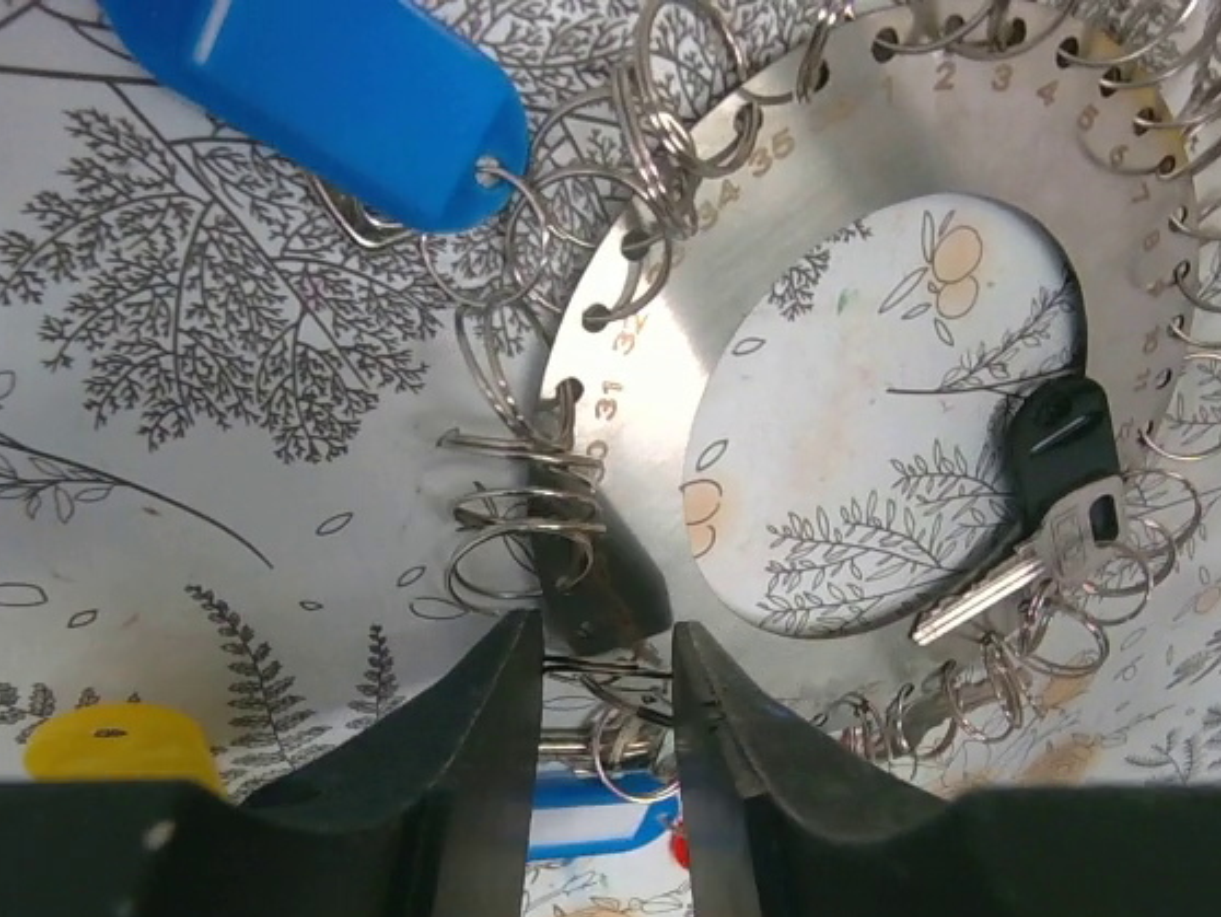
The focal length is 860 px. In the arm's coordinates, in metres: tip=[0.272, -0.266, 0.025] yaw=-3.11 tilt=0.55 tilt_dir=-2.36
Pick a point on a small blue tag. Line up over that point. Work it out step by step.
Small blue tag: at (379, 99)
Spot straight below the gripper: (592, 618)
Gap right in the picture ~ -0.028 m
Gap up in the picture ~ 0.085 m
Picture right, in the arm's axes = (cos(yaw), sin(yaw)) = (cos(-3.11), sin(-3.11)) = (-1.000, -0.032)
Picture up, in the arm's axes = (-sin(yaw), cos(yaw)) = (0.032, -1.000)
Move = gap right * picture right + gap up * picture up = -0.028 * (-1.000, -0.032) + 0.085 * (0.032, -1.000) = (0.031, -0.084) m
New position = tip + move = (0.272, -0.266) + (0.031, -0.084) = (0.303, -0.350) m
Length of the move = sqrt(0.031**2 + (-0.084)**2) = 0.090 m
Lined up before the move (within 0.02 m)? 0.090 >= 0.02, so no
